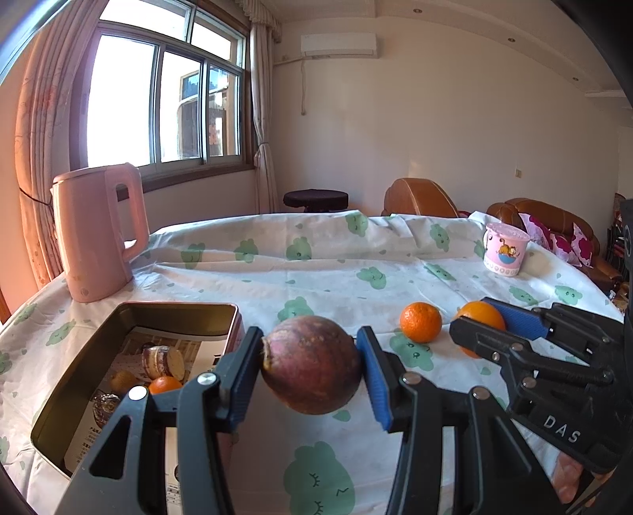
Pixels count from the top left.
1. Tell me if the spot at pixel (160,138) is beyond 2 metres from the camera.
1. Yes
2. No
2. No
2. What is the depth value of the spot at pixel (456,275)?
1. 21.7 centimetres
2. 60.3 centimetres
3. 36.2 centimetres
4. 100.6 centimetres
3. 36.2 centimetres
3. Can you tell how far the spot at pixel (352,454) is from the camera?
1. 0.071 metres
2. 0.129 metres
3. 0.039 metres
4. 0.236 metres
2. 0.129 metres
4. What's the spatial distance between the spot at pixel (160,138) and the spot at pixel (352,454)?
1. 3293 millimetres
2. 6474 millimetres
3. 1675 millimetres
3. 1675 millimetres
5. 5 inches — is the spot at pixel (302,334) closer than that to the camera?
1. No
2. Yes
2. Yes
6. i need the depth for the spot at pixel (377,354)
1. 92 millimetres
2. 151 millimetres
1. 92 millimetres
